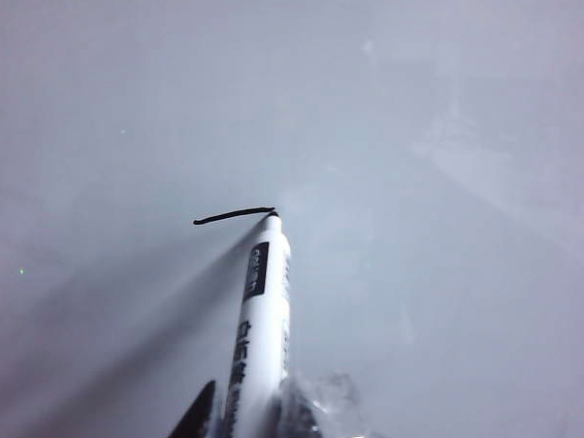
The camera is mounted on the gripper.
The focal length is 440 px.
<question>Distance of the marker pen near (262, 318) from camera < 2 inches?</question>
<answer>No.</answer>
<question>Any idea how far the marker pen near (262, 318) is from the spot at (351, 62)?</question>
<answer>4.1 inches.</answer>
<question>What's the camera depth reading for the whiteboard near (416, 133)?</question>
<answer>6.9 inches.</answer>
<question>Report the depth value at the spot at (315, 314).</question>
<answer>7.9 inches.</answer>
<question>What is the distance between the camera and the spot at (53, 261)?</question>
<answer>7.7 inches.</answer>
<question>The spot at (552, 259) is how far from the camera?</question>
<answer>7.4 inches.</answer>
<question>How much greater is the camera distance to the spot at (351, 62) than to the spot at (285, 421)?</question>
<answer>3.3 inches.</answer>
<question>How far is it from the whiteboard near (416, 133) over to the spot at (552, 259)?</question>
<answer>3.2 inches.</answer>
